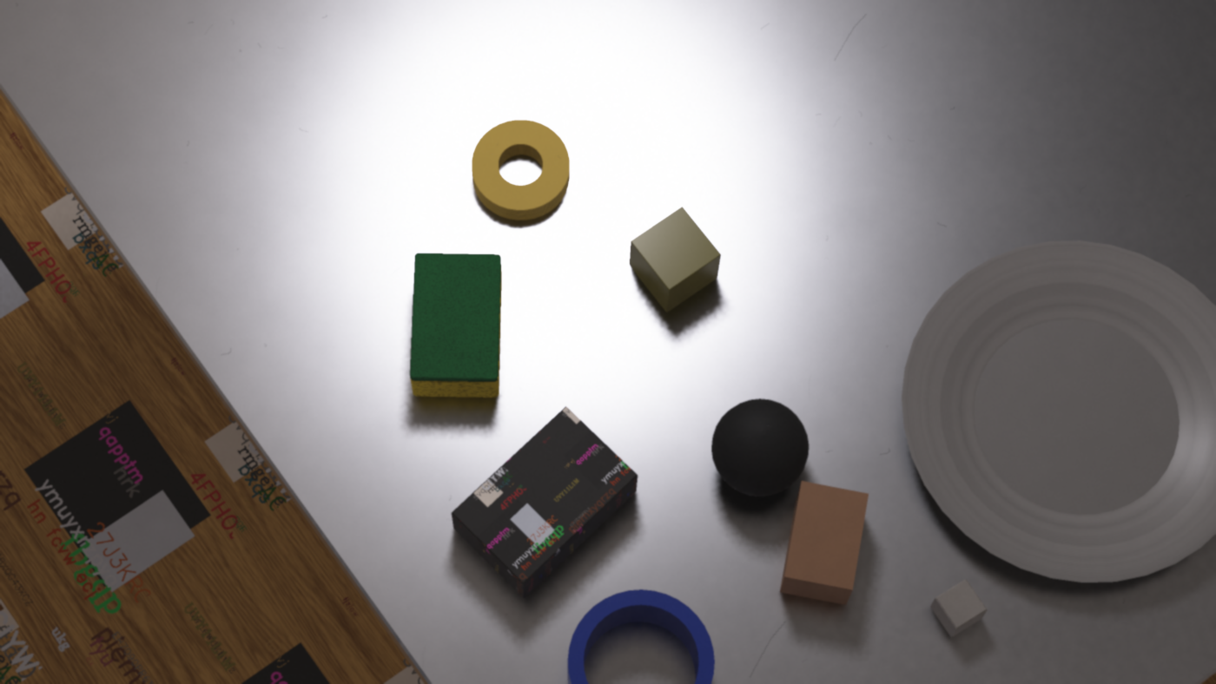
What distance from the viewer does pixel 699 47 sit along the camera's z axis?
6.183ft

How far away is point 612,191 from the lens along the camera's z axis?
1844 mm

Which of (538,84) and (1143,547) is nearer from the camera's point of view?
(1143,547)

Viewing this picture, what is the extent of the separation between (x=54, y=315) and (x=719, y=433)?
1015 millimetres

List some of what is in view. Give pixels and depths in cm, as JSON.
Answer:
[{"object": "sponge", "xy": [456, 325], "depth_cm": 176.5}, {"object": "box", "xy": [545, 502], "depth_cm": 172.2}]

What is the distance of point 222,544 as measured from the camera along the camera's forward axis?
245.1 centimetres

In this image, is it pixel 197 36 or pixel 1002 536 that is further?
pixel 197 36

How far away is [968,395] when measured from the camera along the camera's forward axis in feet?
5.872

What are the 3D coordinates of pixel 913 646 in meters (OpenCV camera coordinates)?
(0.207, 0.207, 1.734)

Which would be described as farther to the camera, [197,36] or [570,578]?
[197,36]

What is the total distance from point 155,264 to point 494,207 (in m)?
0.245

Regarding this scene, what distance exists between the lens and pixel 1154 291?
180.8 centimetres

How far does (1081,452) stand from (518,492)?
1.295ft

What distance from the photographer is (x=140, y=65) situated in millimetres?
1872

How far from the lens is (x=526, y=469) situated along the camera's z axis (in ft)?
5.676

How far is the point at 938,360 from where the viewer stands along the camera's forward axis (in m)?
1.788

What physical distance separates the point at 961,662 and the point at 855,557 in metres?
0.105

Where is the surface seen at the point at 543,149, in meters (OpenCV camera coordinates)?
(-0.046, -0.138, 1.834)
